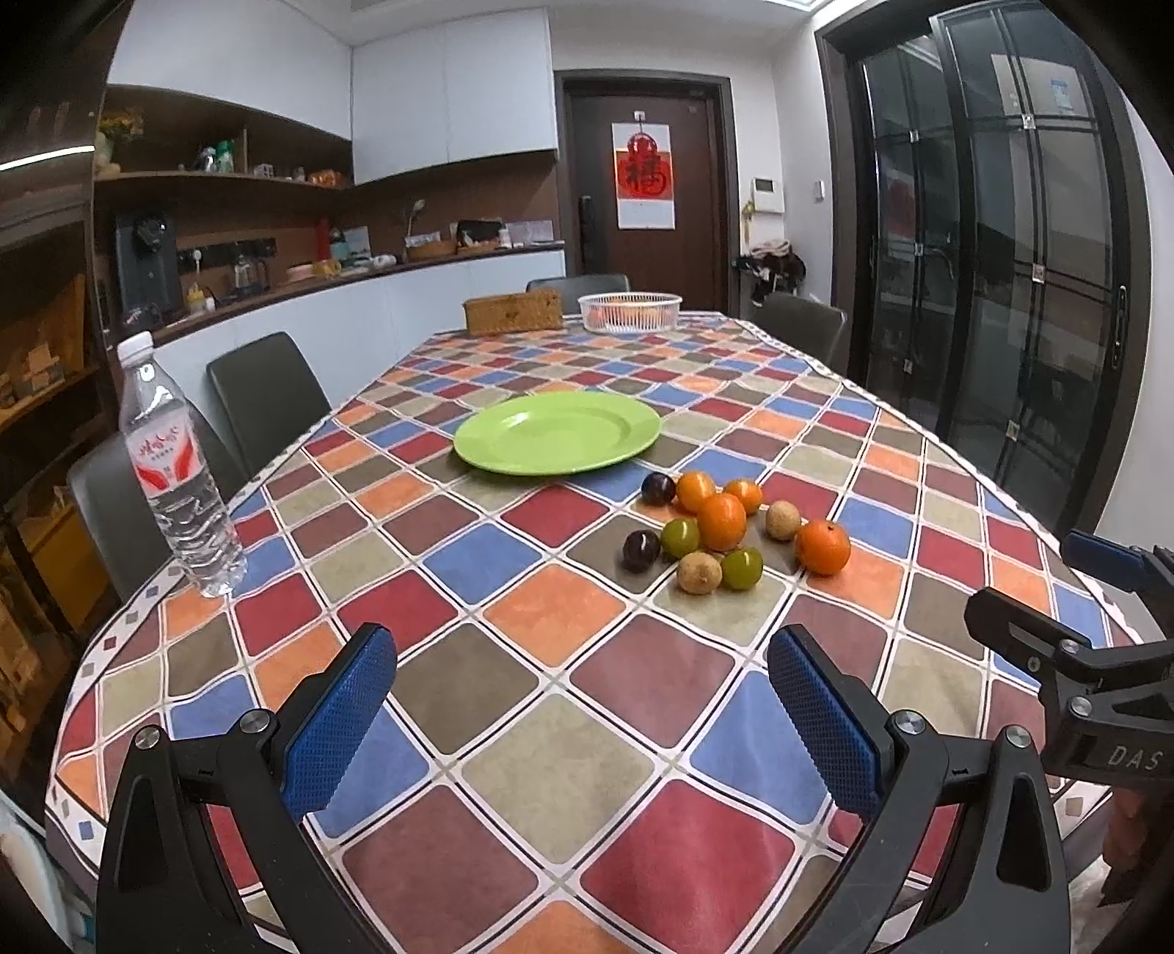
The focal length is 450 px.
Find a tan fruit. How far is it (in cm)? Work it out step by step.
Location: (698, 574)
Edges: (676, 573), (721, 573)
Size in the image = 721 − 676 = 45 px
Real size ≈ 2.8 cm
Depth = focal length × real size / size in the image = 450 × 2.8 / 45 = 28.0 cm
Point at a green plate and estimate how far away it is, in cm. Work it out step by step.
Location: (560, 432)
Edges: (454, 438), (660, 428)
Size in the image = √((660 − 454)² + (438 − 428)²) = 206 px
Real size ≈ 21.7 cm
Depth = focal length × real size / size in the image = 450 × 21.7 / 206 = 47.4 cm
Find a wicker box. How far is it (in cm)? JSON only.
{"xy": [527, 310], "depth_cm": 108.2}
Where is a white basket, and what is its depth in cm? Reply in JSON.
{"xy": [617, 312], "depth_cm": 100.1}
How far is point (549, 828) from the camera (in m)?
0.155
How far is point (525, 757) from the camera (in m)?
0.187
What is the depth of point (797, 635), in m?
0.095
